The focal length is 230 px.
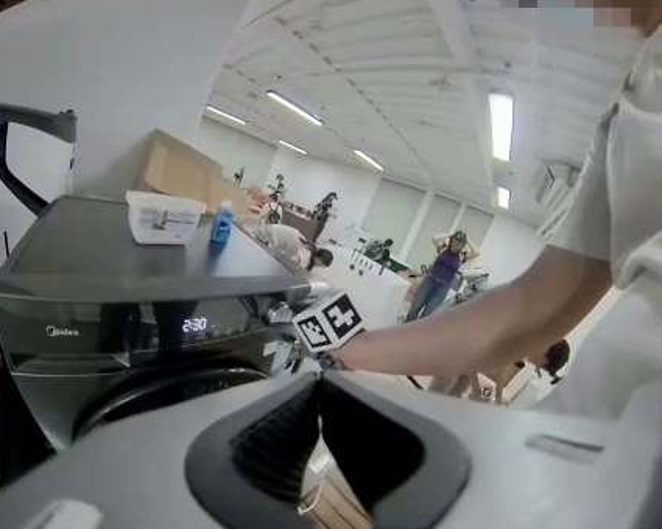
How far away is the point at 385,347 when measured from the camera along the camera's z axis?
1.105ft

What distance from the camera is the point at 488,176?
11.156 feet

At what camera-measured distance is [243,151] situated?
17.376ft

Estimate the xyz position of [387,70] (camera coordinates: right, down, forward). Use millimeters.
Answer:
(634, -2067, 2063)

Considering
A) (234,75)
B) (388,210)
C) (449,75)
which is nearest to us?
(449,75)

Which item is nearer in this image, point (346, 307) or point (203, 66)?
point (346, 307)

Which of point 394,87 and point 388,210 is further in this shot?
point 388,210

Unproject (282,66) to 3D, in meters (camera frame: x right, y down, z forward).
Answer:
(-0.620, -2.737, 2.597)

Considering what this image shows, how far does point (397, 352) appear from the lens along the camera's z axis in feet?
1.08

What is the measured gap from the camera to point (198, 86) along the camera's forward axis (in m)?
1.21

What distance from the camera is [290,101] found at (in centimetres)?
324.5

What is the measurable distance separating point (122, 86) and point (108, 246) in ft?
4.44

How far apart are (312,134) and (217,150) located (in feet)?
8.34

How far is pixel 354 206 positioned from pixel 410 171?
1.42 m

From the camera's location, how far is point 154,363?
0.31 m

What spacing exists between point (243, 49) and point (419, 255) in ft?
15.69

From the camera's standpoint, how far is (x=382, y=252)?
3931mm

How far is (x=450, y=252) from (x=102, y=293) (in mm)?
3262

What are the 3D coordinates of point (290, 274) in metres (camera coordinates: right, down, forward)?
(-0.101, 0.025, 0.579)

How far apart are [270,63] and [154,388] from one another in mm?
3808

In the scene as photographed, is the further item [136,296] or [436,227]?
[436,227]

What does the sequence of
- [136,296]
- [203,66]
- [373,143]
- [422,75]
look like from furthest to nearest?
1. [373,143]
2. [422,75]
3. [203,66]
4. [136,296]

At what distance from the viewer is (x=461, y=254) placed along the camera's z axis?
291.4 centimetres
